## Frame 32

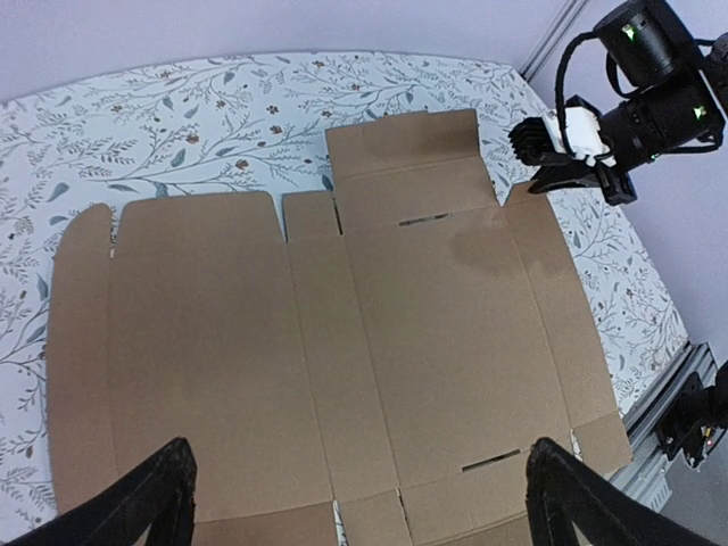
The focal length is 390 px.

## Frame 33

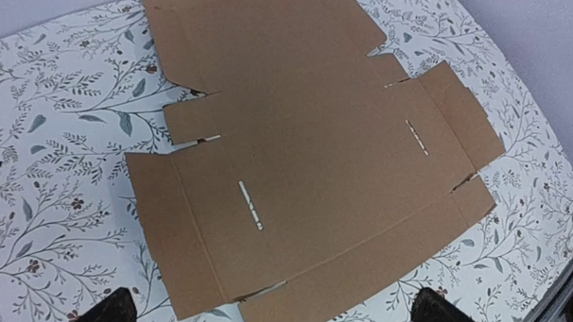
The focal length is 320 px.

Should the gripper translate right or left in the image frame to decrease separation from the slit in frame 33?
Right.
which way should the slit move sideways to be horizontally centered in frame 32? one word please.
Left.
